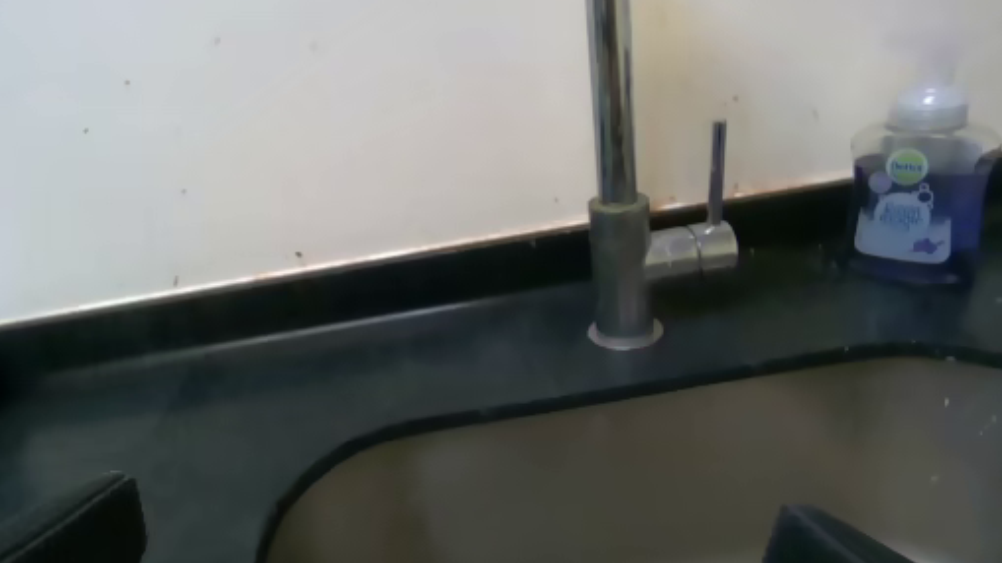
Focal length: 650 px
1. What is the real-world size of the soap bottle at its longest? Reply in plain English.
I'd guess 5.7 in.
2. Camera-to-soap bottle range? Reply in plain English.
Estimated at 17.1 in.
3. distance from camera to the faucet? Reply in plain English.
16.1 in, roughly.
